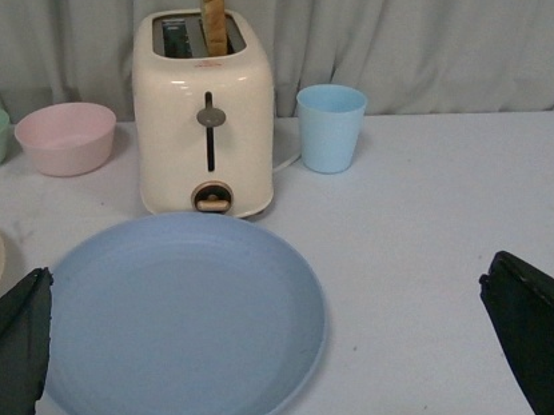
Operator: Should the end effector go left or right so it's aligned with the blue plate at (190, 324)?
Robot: left
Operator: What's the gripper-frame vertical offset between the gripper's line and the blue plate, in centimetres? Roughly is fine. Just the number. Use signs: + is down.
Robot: 26
